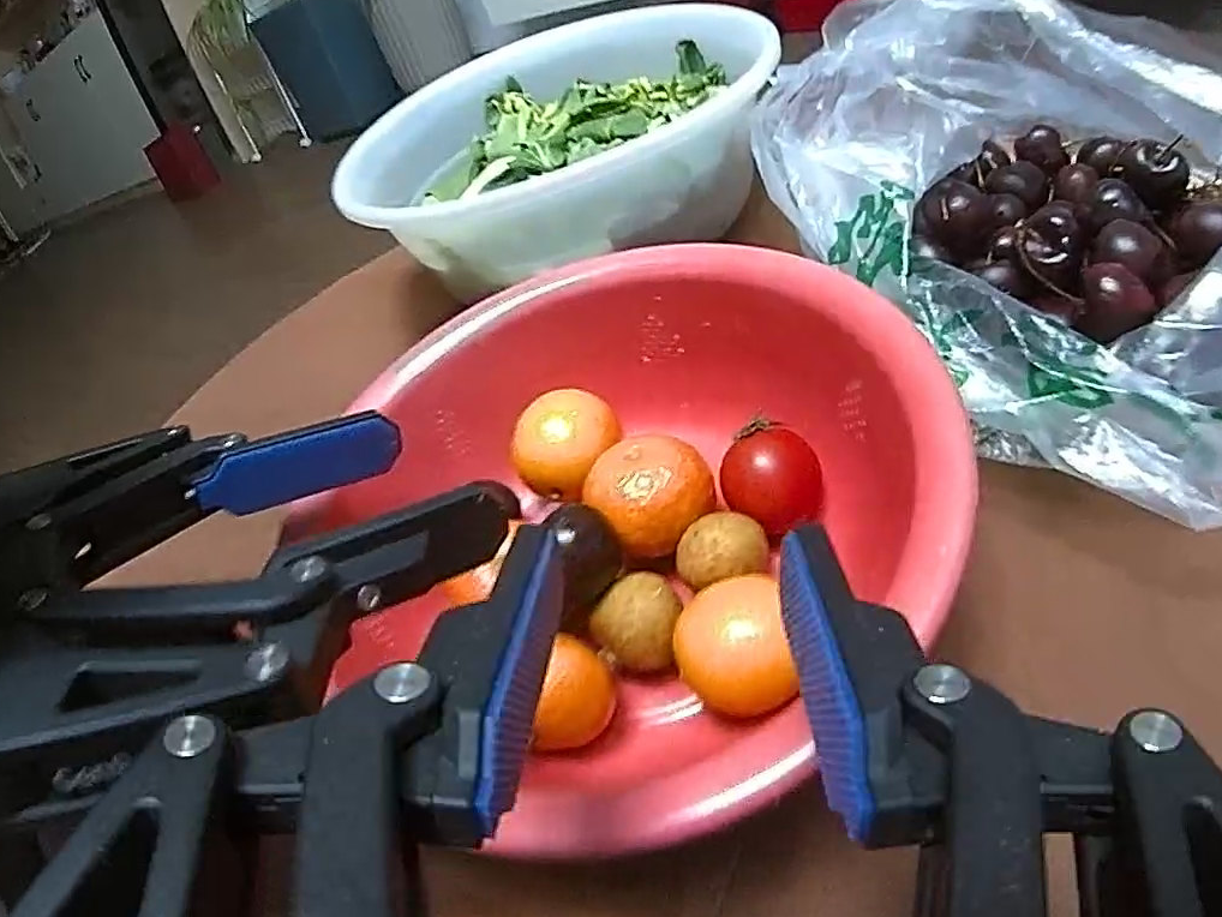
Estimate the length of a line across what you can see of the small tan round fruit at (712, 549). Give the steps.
True size ~ 2.6 cm
Endpoints: (675, 561), (765, 533)
Size in the image = sqrt((765 - 675)**2 + (561 - 533)**2) = 94 px
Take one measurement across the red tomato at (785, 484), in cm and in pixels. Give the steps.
True size ~ 3.2 cm
Endpoints: (729, 449), (820, 507)
Size in the image = sqrt((820 - 729)**2 + (507 - 449)**2) = 108 px
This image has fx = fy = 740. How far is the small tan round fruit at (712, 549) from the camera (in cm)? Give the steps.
Depth = focal length * true size / size in the image = 740 * 2.6 / 94 = 20.5 cm
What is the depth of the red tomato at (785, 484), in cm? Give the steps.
Depth = focal length * true size / size in the image = 740 * 3.2 / 108 = 21.9 cm
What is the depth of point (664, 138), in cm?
26.7
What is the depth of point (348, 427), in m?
0.194
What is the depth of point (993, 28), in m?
0.236
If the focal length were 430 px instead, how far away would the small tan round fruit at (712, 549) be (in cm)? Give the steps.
Depth = focal length * true size / size in the image = 430 * 2.6 / 94 = 11.9 cm
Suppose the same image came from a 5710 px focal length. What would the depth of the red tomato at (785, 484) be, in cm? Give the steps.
Depth = focal length * true size / size in the image = 5710 * 3.2 / 108 = 169.2 cm
